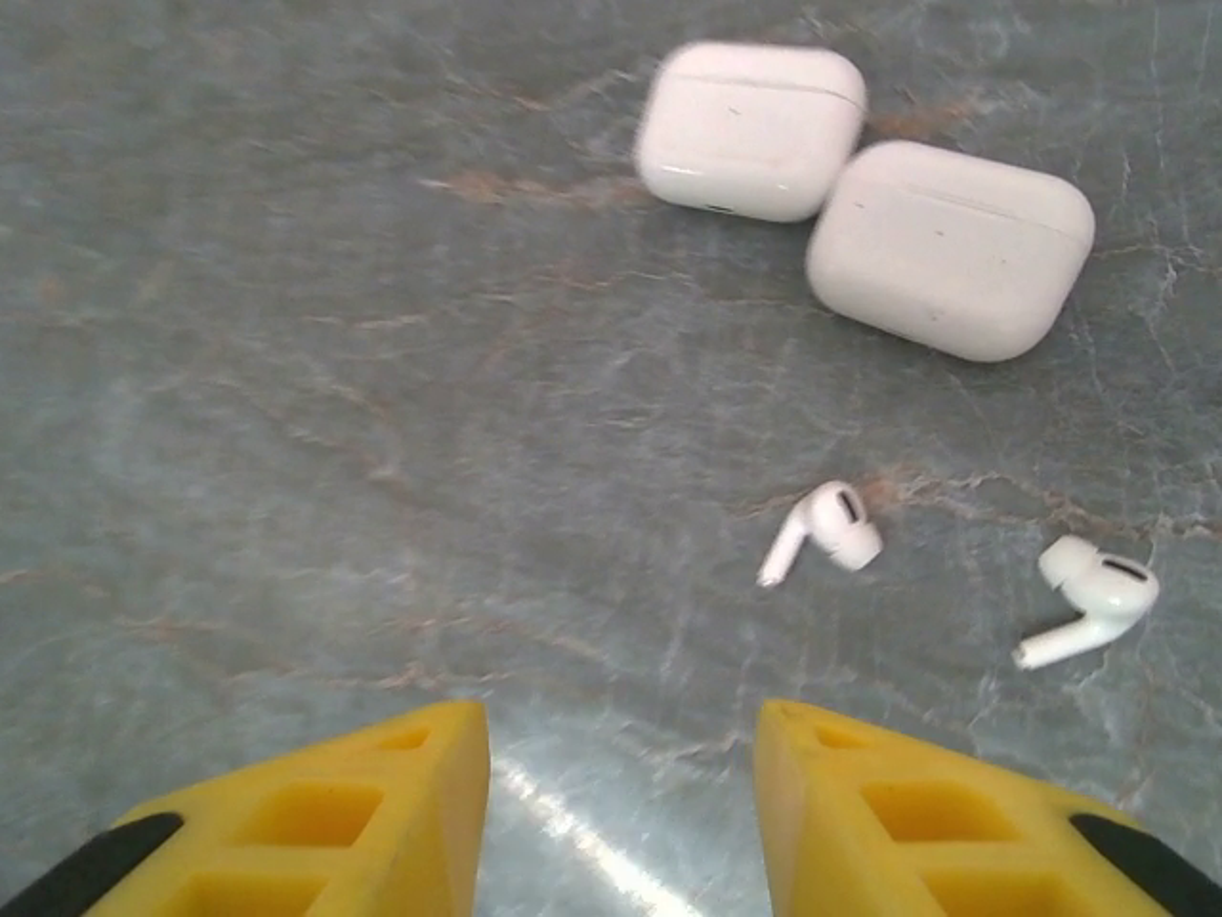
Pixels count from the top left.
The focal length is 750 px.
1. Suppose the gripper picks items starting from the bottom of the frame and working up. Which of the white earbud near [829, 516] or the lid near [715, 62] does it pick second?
The lid
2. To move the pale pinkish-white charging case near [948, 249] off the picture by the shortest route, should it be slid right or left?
Right
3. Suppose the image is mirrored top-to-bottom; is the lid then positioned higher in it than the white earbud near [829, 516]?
No
